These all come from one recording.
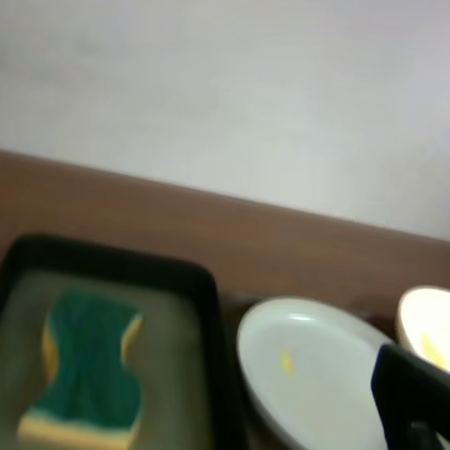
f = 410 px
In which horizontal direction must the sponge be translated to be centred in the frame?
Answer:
Right.
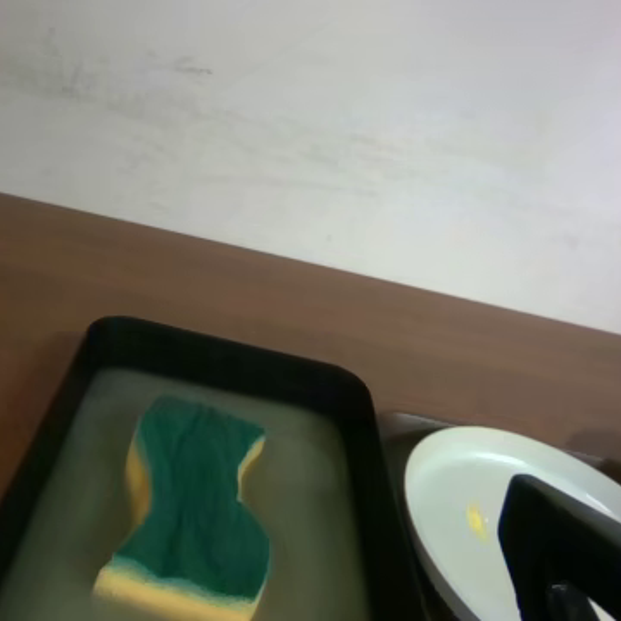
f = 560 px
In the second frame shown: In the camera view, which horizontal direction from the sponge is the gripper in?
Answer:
Right.
